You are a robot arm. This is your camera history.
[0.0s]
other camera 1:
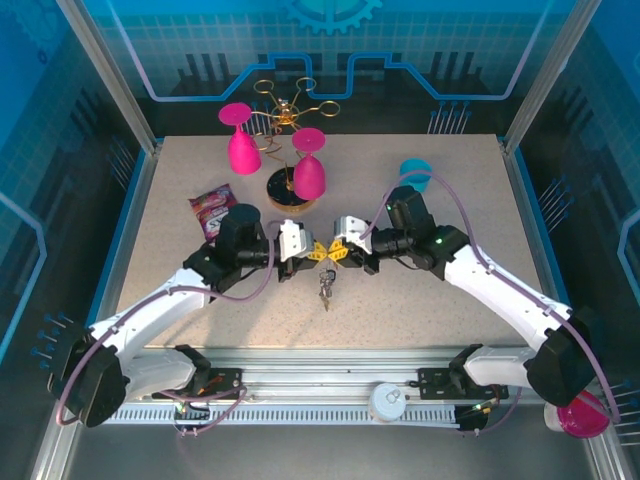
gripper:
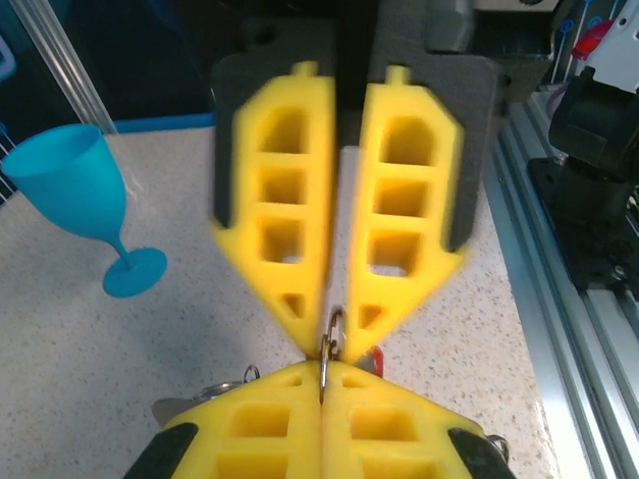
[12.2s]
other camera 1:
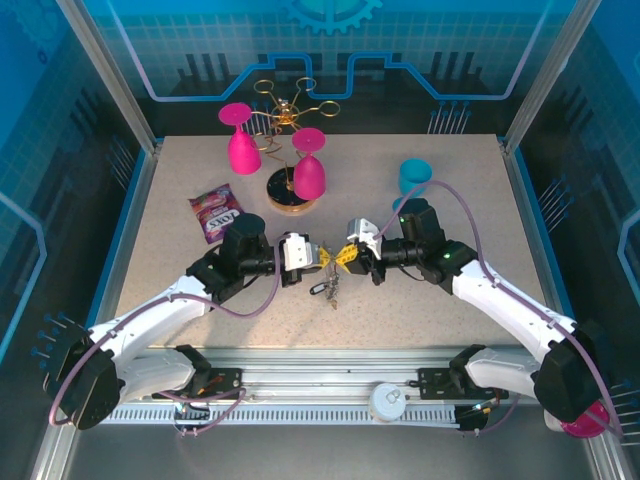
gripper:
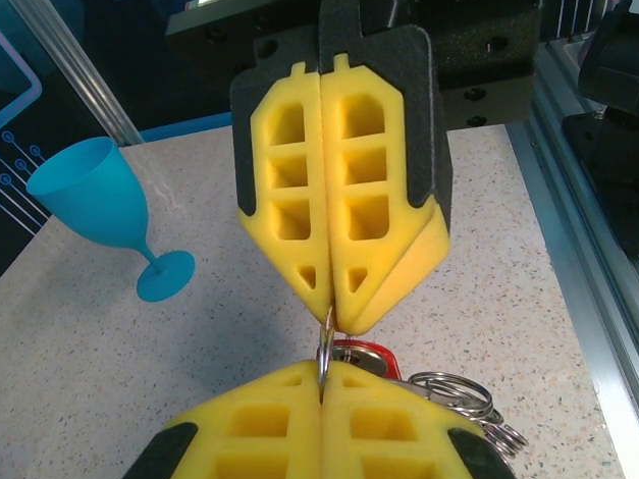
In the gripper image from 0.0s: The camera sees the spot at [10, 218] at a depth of fifty-eight centimetres.
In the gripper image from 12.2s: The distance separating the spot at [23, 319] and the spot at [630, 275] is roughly sixty-five centimetres.
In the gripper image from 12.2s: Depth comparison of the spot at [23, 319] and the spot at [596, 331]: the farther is the spot at [23, 319].
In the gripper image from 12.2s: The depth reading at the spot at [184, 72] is seventy-one centimetres.
